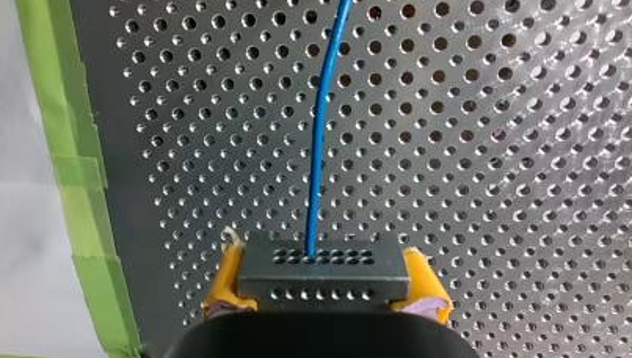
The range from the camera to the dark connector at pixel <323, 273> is 0.116 meters.
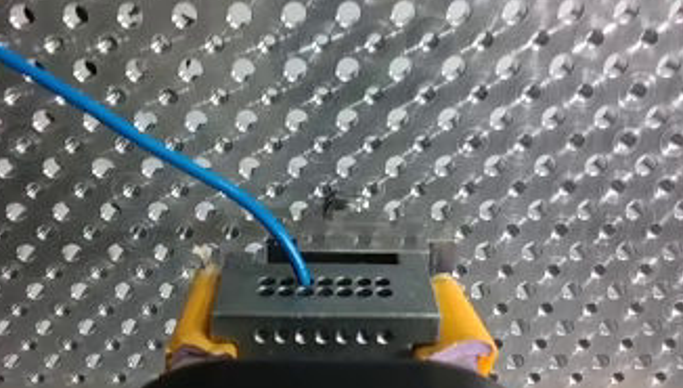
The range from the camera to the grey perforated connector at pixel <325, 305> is 0.126 meters.
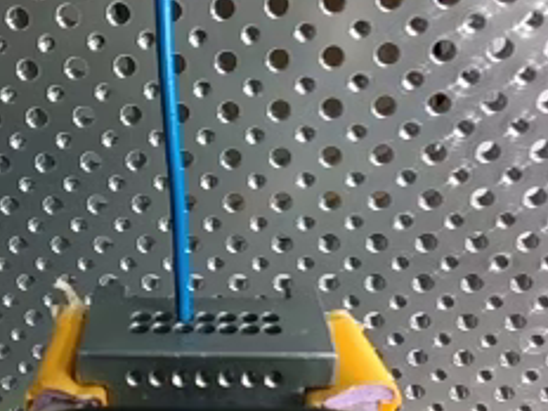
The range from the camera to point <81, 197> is 0.302 meters.
